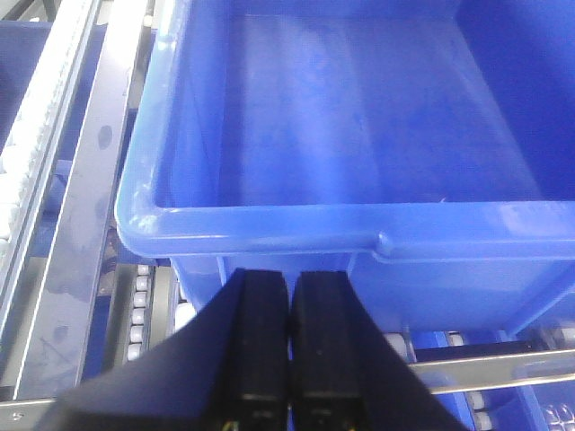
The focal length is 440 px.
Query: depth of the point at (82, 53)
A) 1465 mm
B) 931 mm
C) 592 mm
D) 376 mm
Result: C)
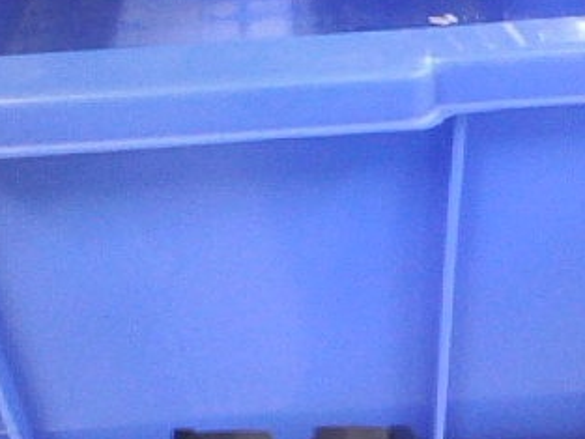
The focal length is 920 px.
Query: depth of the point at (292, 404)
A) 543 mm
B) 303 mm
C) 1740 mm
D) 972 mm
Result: B)
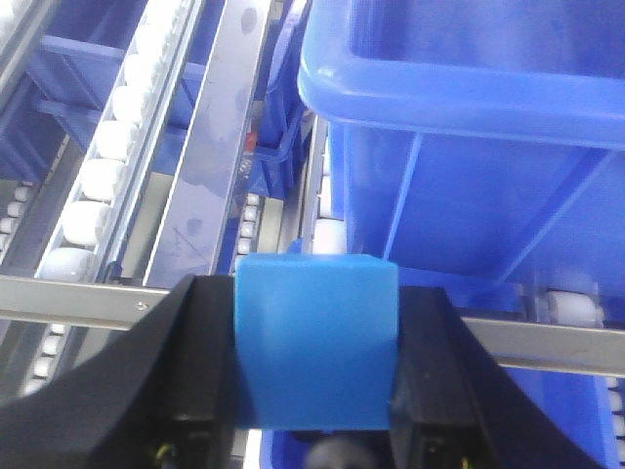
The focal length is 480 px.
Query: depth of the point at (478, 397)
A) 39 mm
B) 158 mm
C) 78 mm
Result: C)
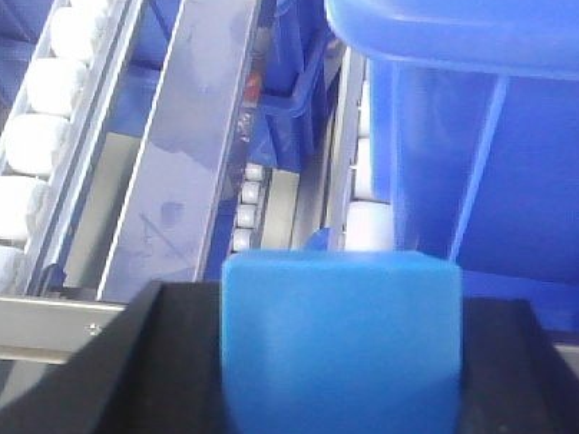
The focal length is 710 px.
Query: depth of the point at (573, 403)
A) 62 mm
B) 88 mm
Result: B)
